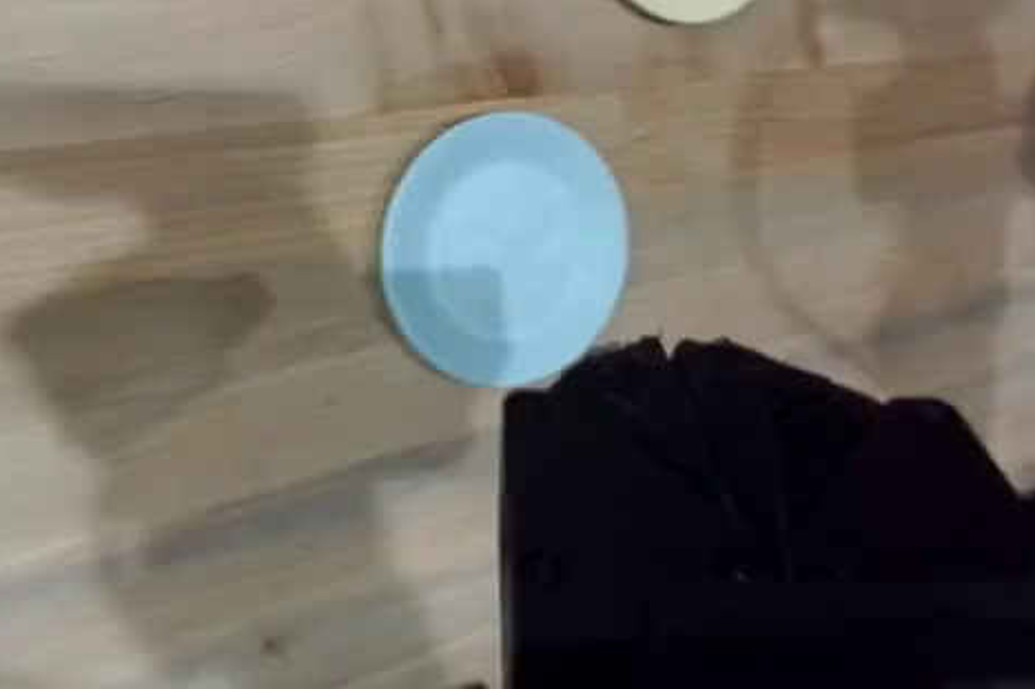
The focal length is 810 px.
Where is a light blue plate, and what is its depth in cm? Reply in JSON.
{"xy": [506, 213], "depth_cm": 34.2}
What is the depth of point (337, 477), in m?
0.327
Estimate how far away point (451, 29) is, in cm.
32.6
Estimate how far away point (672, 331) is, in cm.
39.1
